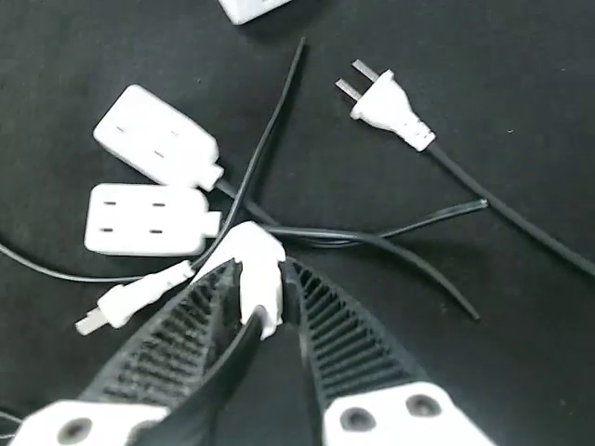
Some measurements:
Q1. Tell me which of the spot at pixel 496,342 and the spot at pixel 352,344 is more distant from the lens. Return JSON.
A1. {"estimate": "spot at pixel 496,342"}

Q2. Please tell me the depth of the spot at pixel 183,129 as seen from the camera. Answer in centimetres. Return JSON.
A2. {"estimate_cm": 19.2}

Q3. Is the spot at pixel 191,96 nearer to the camera than the spot at pixel 130,235, or the other way round? Return JSON.
A3. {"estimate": "spot at pixel 130,235"}

Q4. Let me know the depth of the spot at pixel 444,418. Answer in centimetres. Return JSON.
A4. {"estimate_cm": 7.5}

Q5. Report the depth value at the spot at pixel 518,61. Answer in centimetres. Return JSON.
A5. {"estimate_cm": 20.7}

